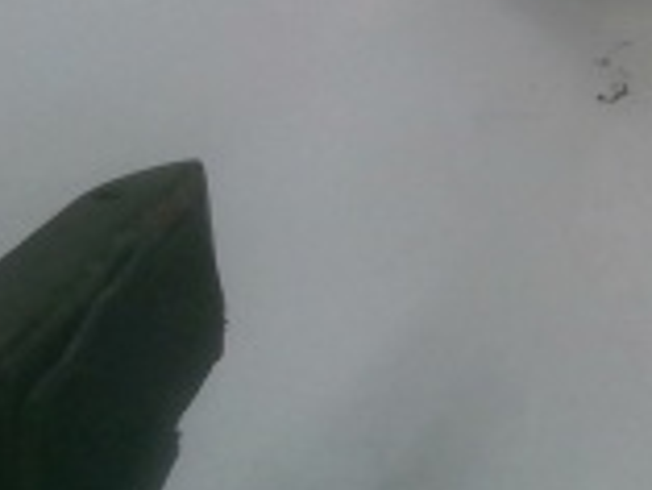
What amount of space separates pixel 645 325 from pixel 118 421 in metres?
0.14

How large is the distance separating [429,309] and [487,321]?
13 mm

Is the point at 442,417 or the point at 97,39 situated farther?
the point at 97,39

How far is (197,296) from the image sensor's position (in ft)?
0.30

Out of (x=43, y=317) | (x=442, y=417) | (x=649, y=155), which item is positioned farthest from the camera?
(x=649, y=155)

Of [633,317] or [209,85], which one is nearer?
[633,317]

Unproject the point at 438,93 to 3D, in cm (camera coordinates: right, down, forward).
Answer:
(3.0, -4.0, 23.8)

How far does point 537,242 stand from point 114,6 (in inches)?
5.09

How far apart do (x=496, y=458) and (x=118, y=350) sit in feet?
0.37

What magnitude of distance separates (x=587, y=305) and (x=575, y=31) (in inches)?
3.90

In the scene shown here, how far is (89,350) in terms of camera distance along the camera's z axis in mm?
77

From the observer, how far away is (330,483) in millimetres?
172

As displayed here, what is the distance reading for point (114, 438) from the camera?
8.0cm

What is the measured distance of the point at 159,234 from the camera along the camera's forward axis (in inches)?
3.40

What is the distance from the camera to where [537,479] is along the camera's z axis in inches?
6.82

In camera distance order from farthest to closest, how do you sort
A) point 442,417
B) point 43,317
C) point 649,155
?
point 649,155, point 442,417, point 43,317

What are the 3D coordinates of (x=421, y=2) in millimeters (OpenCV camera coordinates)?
(28, -71, 260)

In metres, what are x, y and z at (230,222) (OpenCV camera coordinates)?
(-0.020, -0.005, 0.208)

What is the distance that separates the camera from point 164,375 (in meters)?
0.09

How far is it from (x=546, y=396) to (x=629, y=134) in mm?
85

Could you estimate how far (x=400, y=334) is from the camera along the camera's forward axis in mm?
192

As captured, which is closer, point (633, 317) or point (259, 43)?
point (633, 317)

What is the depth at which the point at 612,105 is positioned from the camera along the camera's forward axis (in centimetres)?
23.9
